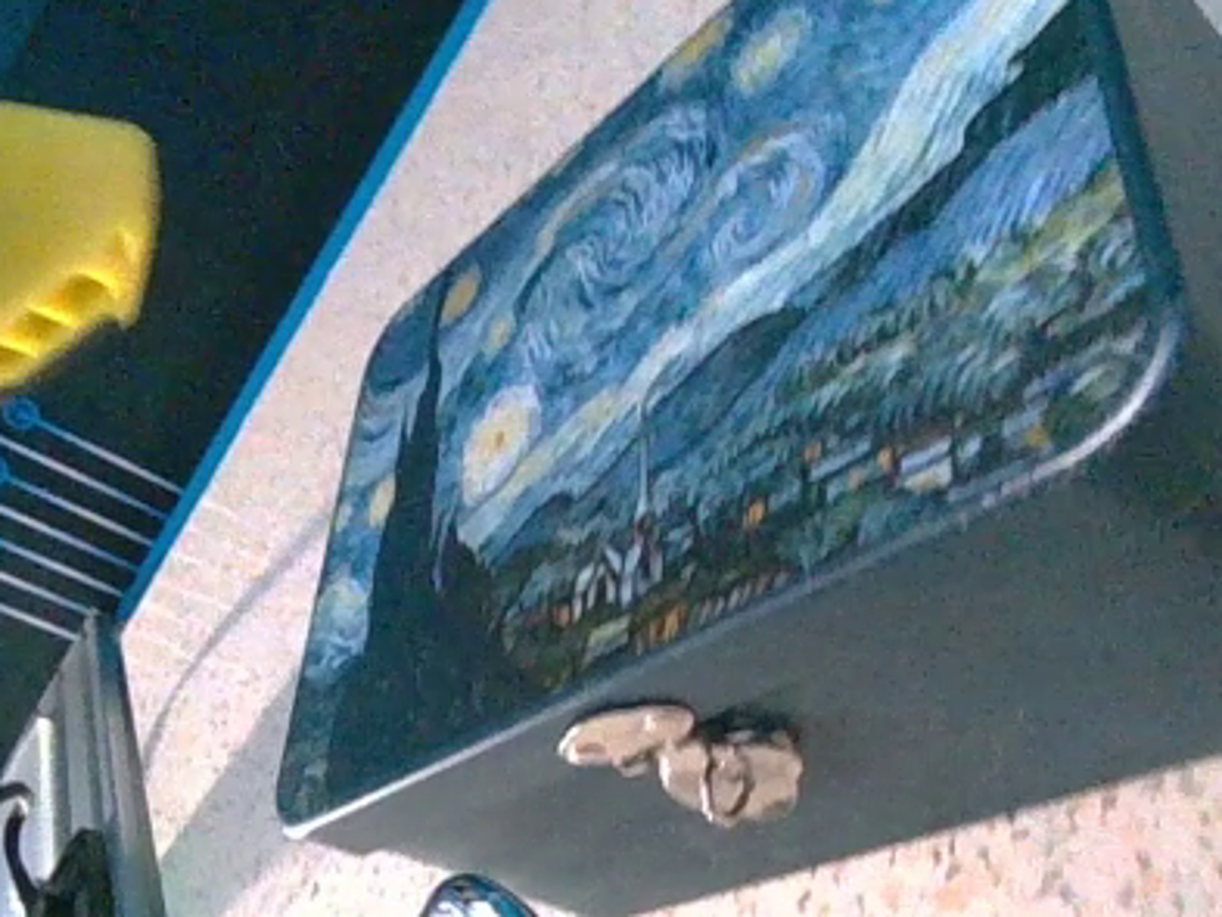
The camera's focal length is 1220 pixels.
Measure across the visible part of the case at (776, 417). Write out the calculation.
Real size ≈ 14.1 cm
Opposite edges: (675, 56), (895, 840)
Apparent size = √((895 - 675)² + (840 - 56)²) = 814 px
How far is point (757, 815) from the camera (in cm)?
18.8
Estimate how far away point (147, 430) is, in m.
0.695
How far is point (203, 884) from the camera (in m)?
0.431
